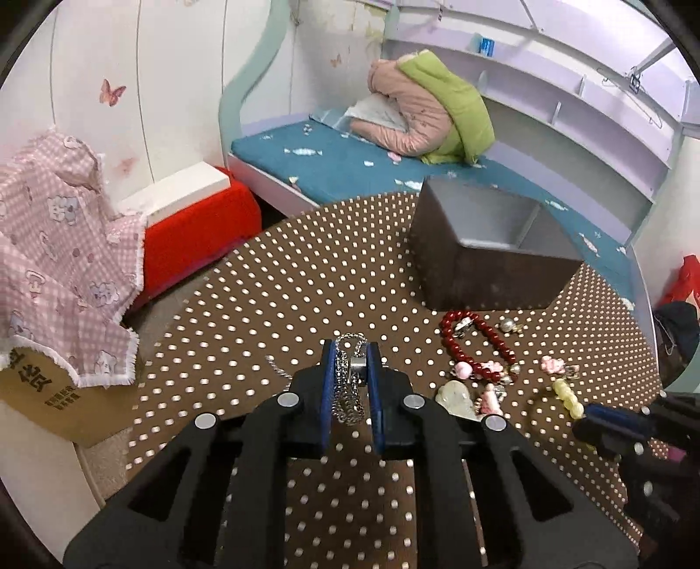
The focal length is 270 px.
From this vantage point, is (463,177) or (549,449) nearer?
(549,449)

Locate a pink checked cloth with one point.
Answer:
(56,263)

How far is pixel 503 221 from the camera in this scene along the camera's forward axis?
24.8 cm

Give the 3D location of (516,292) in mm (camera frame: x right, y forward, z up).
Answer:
(138, 192, -9)

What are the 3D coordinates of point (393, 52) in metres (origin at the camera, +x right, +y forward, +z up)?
(0.292, 1.307, 1.550)

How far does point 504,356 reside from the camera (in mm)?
177

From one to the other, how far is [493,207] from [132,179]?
4.283 feet

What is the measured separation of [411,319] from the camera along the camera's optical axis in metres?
0.20

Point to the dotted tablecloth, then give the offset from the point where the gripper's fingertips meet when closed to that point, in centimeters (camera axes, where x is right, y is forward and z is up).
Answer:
(279, 280), offset (-5.6, 7.8, 3.6)

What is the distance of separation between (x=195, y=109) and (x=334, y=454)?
4.351ft

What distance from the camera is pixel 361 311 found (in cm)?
19.7

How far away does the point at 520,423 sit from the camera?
0.14 metres

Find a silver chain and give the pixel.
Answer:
(347,385)

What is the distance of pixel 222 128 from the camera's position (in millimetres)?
1018

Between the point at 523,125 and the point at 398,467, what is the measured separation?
168.5 cm

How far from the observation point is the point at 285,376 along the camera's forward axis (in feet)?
0.52

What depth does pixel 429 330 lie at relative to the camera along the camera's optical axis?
7.51 inches

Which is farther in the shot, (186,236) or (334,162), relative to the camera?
(334,162)

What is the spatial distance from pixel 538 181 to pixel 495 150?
323mm

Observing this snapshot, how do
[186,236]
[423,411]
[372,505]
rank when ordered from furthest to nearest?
[186,236], [372,505], [423,411]
